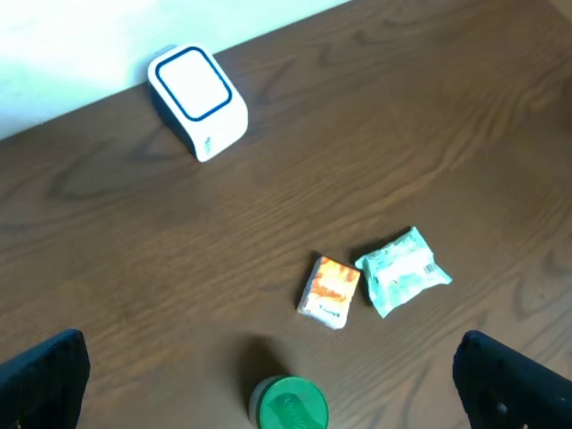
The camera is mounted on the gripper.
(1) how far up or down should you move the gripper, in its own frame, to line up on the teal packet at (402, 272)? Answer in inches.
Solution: 8.2 inches down
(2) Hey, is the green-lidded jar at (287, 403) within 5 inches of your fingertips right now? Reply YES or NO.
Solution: NO
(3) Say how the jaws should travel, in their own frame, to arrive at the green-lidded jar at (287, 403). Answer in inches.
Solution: 0.7 inches to the right, 9.5 inches down and 6.8 inches forward
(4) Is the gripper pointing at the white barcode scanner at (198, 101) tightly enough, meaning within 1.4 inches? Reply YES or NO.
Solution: NO
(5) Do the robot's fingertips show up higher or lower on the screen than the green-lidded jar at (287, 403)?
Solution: higher
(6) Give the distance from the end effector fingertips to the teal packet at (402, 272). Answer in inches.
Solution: 17.0 inches
